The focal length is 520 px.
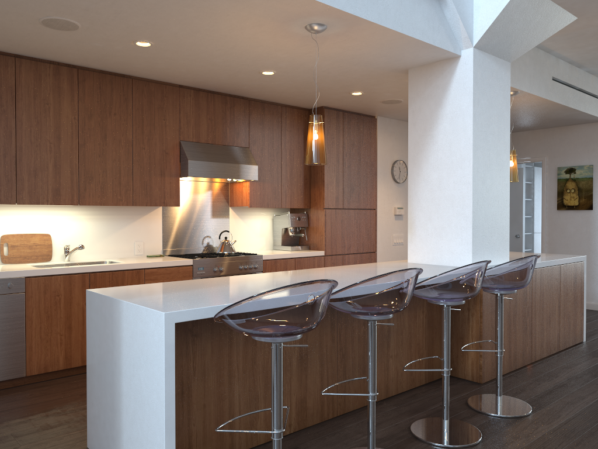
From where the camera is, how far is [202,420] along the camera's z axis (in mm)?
2588

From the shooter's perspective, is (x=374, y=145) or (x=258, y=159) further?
(x=374, y=145)

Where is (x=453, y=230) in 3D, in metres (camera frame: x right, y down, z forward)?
(1.22, 0.05, 4.09)

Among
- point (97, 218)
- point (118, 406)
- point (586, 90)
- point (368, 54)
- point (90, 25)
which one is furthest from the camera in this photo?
point (586, 90)

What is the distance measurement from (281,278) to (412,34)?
1914mm

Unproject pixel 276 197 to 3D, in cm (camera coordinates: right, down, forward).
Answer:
(-25, -30, 569)

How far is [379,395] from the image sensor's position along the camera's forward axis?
3500 millimetres

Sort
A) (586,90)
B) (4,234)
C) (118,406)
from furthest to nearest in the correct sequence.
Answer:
(586,90) > (4,234) > (118,406)

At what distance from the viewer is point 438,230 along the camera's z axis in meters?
4.19

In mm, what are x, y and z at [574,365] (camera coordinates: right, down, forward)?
(2316, 1186, 4356)

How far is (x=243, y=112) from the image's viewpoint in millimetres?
5377

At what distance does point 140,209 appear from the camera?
16.5ft

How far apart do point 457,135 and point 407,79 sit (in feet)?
3.08

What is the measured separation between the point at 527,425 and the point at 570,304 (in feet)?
7.36

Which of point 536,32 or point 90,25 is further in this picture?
point 536,32

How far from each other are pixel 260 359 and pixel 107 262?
245 cm

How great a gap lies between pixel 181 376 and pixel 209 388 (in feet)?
0.60

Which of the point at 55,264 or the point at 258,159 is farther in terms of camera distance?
the point at 258,159

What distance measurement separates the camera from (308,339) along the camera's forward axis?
3056mm

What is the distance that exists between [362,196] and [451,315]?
8.25ft

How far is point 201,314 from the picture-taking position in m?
2.25

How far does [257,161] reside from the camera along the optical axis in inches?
217

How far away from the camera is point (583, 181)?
22.9 ft
